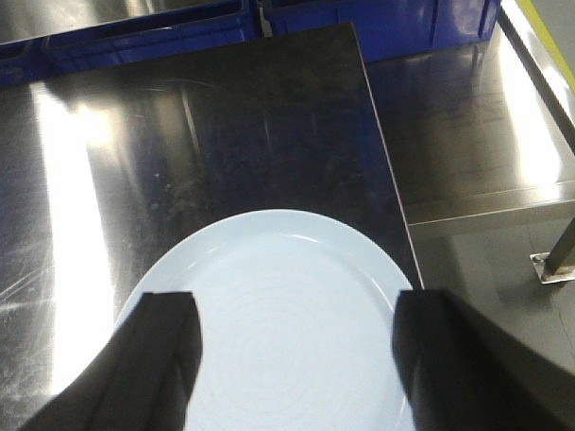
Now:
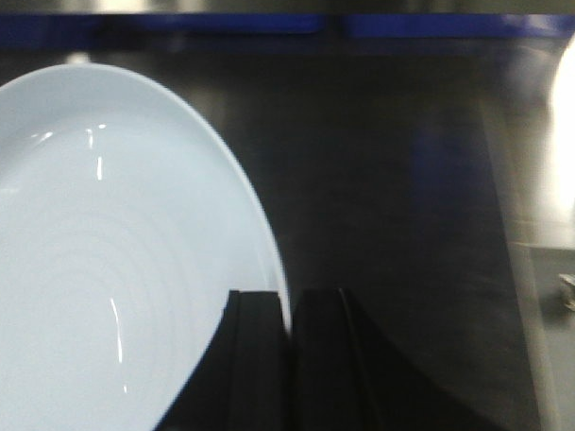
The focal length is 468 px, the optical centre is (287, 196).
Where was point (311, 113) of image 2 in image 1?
[204, 90]
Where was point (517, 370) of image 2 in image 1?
[386, 229]
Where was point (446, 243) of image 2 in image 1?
[322, 156]
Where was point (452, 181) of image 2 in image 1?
[324, 112]
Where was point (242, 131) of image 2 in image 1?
[147, 115]
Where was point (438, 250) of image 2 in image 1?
[317, 163]
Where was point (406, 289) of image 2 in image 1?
[292, 196]
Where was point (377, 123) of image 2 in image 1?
[259, 86]
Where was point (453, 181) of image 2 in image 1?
[325, 112]
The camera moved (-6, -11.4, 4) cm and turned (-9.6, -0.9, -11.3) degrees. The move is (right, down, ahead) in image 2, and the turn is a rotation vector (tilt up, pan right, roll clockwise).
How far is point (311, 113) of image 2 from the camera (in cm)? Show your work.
Same point in image 1: (204, 90)
Lens distortion: small
Corrected for the turn = (204, 90) rotated by (9.6, 0.9, 11.3) degrees = (239, -10)
Shift in y = -10 - 113 = -123 px
Pixels from centre = -10 - 196 = -206 px
Depth = (focal length * move down - pixels from centre * move ahead) / shift = (468 * (-11.4) - (-206) * 4) / (-123) = (-5335.2 - (-824)) / (-123) = -4511.2 / (-123) = 36.7 cm
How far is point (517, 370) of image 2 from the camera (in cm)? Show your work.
Same point in image 1: (386, 229)
Lens distortion: small
Corrected for the turn = (386, 229) rotated by (9.6, 0.9, 11.3) degrees = (393, 170)
Shift in y = 170 - 370 = -200 px
Pixels from centre = 170 - 196 = -26 px
Depth = (focal length * move down - pixels from centre * move ahead) / shift = (468 * (-11.4) - (-26) * 4) / (-200) = (-5335.2 - (-104)) / (-200) = -5231.2 / (-200) = 26.2 cm
